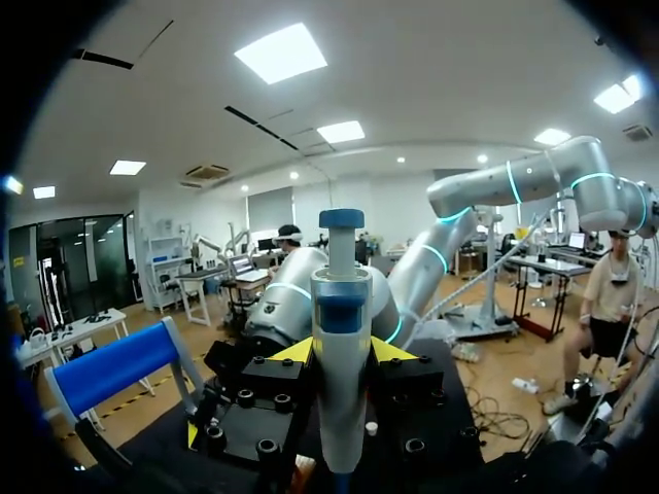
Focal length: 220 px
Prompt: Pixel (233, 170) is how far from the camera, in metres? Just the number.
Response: 3.745

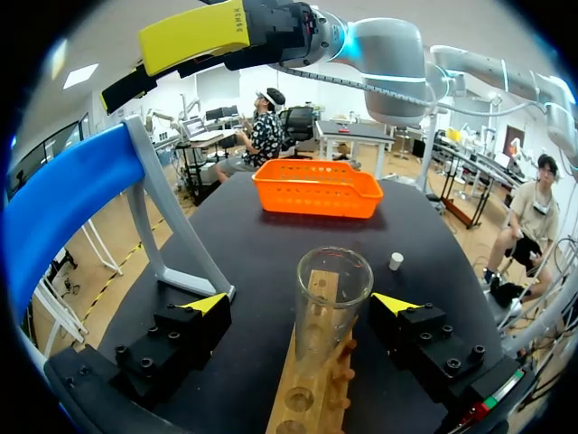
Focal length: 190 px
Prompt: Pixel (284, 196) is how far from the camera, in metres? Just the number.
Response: 0.421

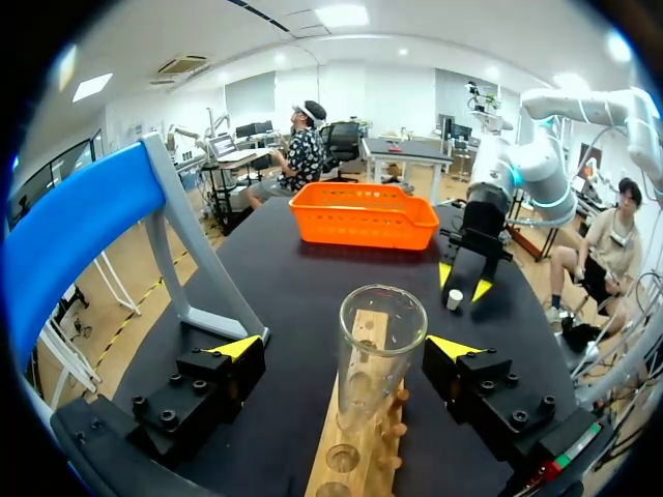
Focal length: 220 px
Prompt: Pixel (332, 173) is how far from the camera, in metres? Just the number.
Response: 2.699

